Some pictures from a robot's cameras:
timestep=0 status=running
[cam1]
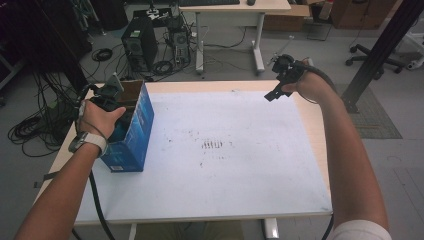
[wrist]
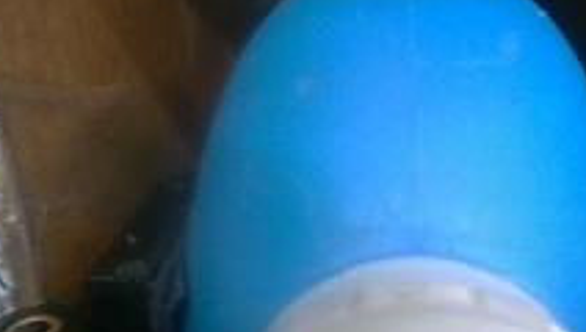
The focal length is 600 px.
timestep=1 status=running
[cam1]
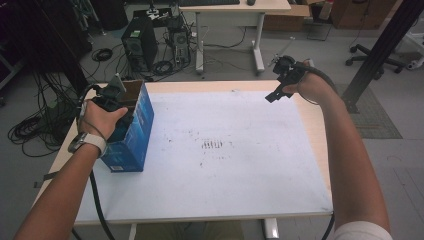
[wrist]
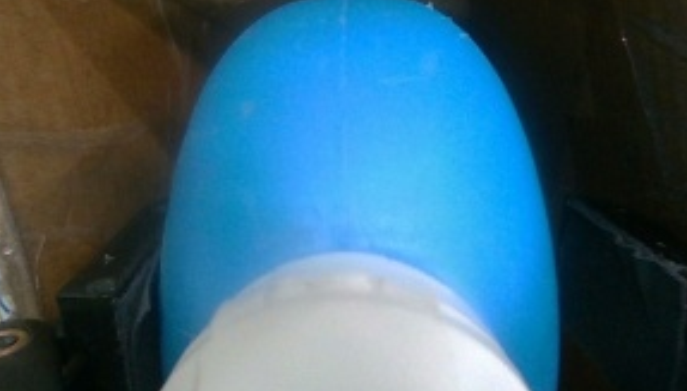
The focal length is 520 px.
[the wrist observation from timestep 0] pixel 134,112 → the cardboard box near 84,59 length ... 1.3 cm
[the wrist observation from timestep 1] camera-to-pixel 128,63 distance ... 10.6 cm
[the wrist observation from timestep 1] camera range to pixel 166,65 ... 12.3 cm
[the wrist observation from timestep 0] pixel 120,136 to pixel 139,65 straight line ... 1.7 cm
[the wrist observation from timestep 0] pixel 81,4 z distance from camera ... 9.3 cm
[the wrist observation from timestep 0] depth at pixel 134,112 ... 10.2 cm
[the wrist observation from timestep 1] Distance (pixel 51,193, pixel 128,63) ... 4.0 cm
